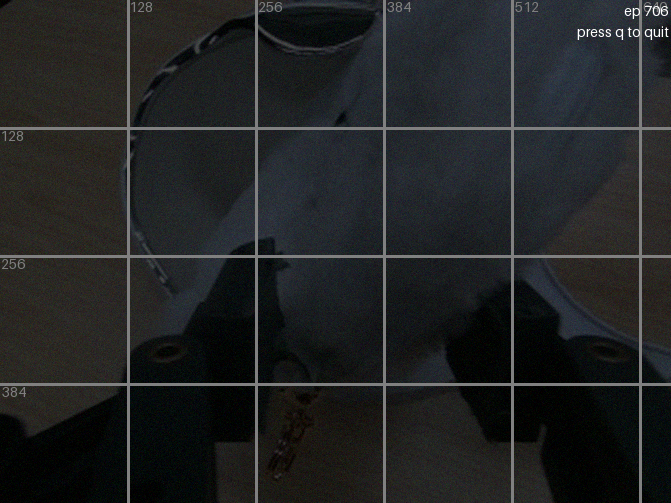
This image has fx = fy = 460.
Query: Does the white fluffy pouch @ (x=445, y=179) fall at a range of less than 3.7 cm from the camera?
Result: no
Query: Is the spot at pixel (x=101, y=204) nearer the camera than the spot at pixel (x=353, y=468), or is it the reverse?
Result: Depth-wise, of the spot at pixel (x=101, y=204) and the spot at pixel (x=353, y=468), the nearer is the spot at pixel (x=353, y=468).
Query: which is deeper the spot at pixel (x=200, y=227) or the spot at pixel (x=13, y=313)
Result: Given the spot at pixel (x=200, y=227) and the spot at pixel (x=13, y=313), the farther one from the lens is the spot at pixel (x=13, y=313).
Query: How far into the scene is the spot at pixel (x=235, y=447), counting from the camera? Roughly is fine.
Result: By my estimate, the spot at pixel (x=235, y=447) is 18 cm from the camera.
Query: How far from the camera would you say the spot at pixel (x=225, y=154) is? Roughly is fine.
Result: Relative to the camera, the spot at pixel (x=225, y=154) sits at a depth of 17 cm.
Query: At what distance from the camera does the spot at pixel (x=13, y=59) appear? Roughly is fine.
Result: The distance between the lens and the spot at pixel (x=13, y=59) is 33 cm.
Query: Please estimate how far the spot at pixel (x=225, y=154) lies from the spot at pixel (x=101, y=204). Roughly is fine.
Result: In the real scene, the spot at pixel (x=225, y=154) and the spot at pixel (x=101, y=204) are separated by 12 cm, point to point.
